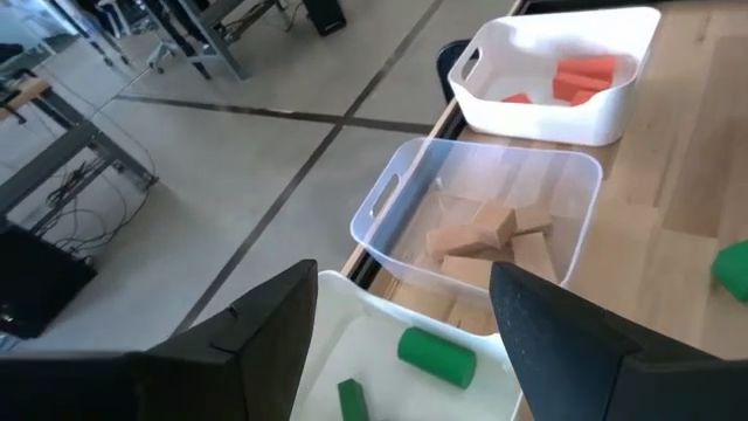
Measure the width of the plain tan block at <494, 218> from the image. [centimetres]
4.0 centimetres.

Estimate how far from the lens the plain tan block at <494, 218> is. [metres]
0.351 metres.

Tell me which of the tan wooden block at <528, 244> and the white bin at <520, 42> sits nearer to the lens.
The tan wooden block.

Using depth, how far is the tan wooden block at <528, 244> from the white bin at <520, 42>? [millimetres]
304 millimetres.

